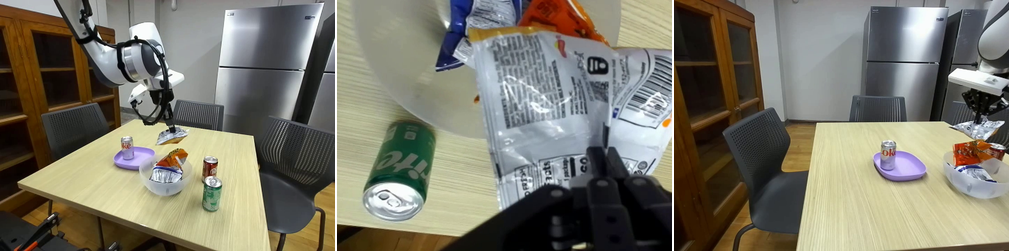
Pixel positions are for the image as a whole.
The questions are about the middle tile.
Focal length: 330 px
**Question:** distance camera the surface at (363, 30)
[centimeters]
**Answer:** approximately 27.8 centimeters

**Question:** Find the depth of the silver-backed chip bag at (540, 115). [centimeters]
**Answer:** approximately 15.9 centimeters

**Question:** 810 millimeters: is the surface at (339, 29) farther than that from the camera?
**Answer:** no

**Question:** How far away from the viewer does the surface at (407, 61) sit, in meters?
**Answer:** approximately 0.320 meters

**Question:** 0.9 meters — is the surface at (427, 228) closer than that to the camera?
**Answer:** yes

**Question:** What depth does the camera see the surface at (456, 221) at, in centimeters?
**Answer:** approximately 50.3 centimeters

